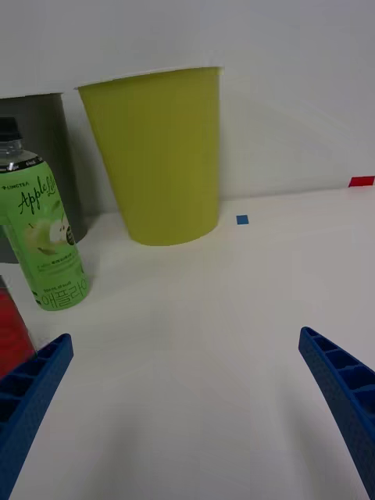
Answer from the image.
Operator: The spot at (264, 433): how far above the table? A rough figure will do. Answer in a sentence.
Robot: The spot at (264, 433) is 0 cm above the table.
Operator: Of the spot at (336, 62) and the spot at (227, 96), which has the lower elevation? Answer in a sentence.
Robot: Of the spot at (336, 62) and the spot at (227, 96), the spot at (227, 96) is lower.
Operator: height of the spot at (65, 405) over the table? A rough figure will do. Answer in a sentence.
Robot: Relative to the table, the height of the spot at (65, 405) is 0 cm.
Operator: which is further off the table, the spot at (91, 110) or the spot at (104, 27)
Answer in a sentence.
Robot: The one that's higher is the spot at (104, 27).
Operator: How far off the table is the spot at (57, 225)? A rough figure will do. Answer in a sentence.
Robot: Measured up from the table, the spot at (57, 225) is at 10 cm.
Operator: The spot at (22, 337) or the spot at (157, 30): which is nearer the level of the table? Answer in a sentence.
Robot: Of the spot at (22, 337) and the spot at (157, 30), the spot at (22, 337) is lower.
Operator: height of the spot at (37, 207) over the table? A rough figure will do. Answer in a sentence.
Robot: Relative to the table, the height of the spot at (37, 207) is 12 cm.
